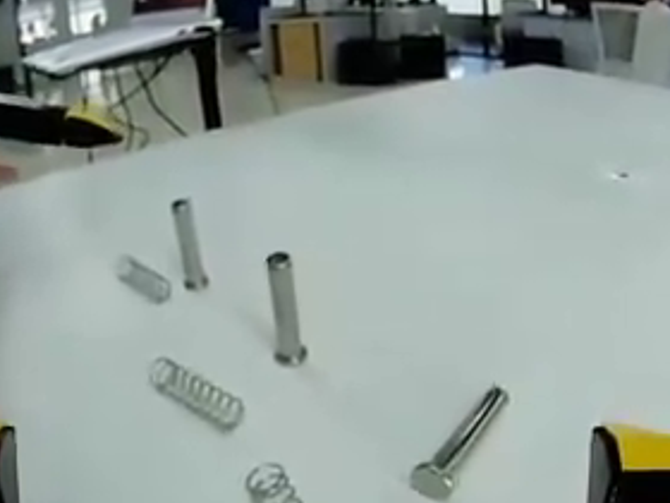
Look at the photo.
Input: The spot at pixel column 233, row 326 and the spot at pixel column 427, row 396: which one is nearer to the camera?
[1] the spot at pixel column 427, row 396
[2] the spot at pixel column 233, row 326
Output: [1] the spot at pixel column 427, row 396
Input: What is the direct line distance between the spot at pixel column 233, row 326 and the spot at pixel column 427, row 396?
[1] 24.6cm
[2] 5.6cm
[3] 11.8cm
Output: [3] 11.8cm
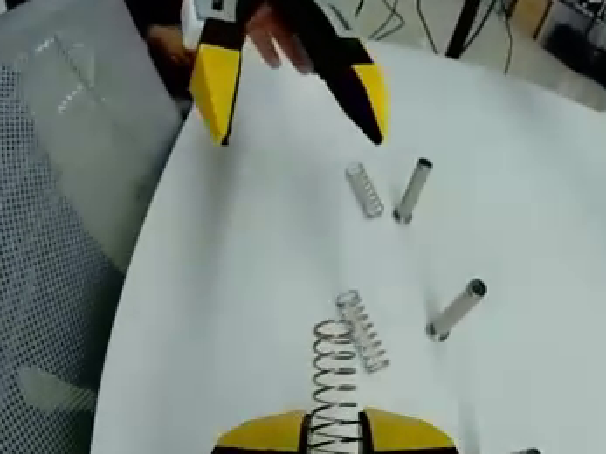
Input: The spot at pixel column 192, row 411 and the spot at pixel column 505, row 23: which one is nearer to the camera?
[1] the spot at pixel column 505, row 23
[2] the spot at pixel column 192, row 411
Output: [2] the spot at pixel column 192, row 411
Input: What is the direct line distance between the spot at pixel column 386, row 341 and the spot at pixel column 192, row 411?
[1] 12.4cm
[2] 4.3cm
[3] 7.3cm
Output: [1] 12.4cm
